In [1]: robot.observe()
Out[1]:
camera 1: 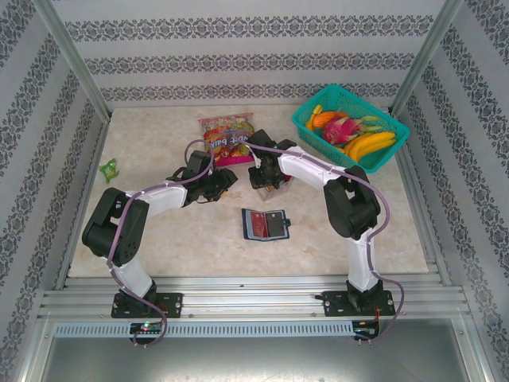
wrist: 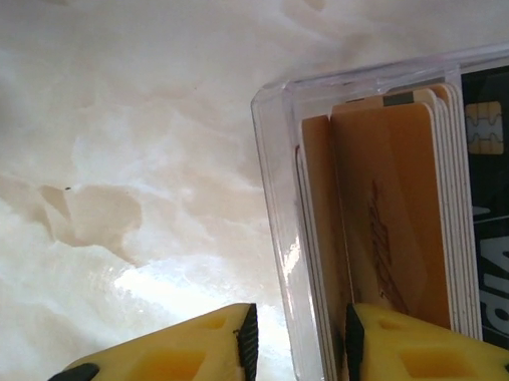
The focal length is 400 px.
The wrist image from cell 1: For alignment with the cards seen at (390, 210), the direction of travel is right.
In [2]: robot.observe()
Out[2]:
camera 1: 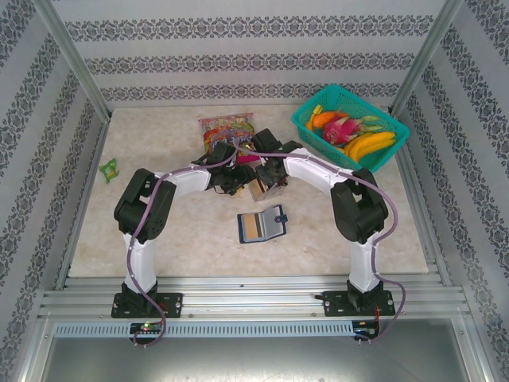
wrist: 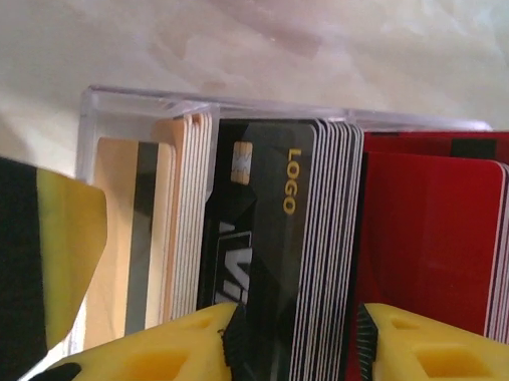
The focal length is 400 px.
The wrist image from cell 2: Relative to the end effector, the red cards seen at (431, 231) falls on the right.
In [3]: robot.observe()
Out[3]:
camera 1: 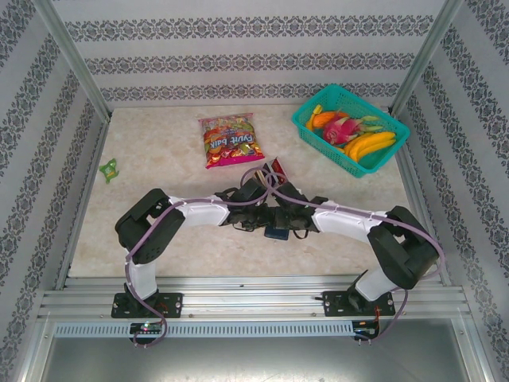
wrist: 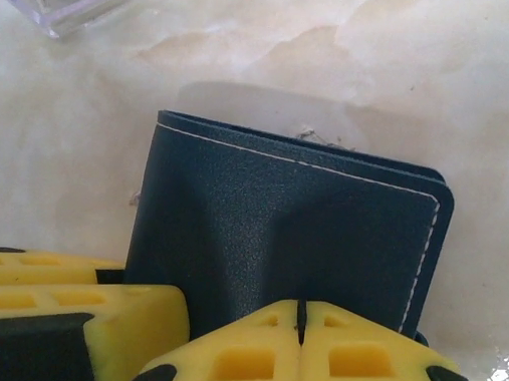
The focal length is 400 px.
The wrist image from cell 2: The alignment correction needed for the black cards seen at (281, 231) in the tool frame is 0.5 cm left and 2.2 cm up.
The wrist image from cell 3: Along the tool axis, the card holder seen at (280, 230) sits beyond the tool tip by 0.9 cm.
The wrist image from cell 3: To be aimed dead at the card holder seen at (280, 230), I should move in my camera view up.
